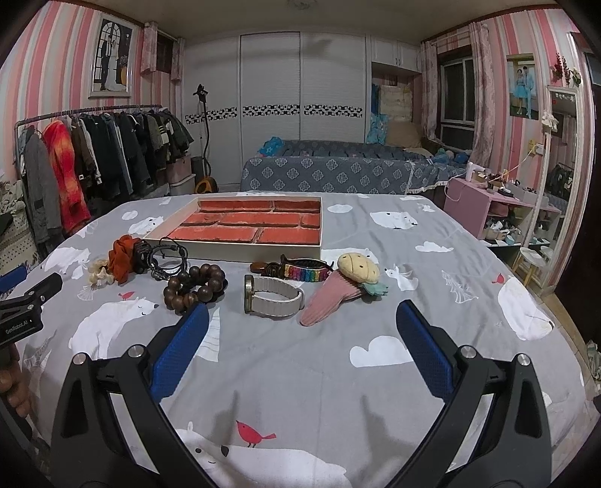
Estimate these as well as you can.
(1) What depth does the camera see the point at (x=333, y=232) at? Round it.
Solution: It's 45cm away.
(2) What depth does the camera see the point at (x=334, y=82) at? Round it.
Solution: It's 289cm away.
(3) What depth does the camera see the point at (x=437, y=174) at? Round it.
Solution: It's 160cm away.
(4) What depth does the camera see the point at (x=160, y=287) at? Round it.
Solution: It's 30cm away.
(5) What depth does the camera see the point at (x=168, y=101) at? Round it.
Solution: It's 265cm away.
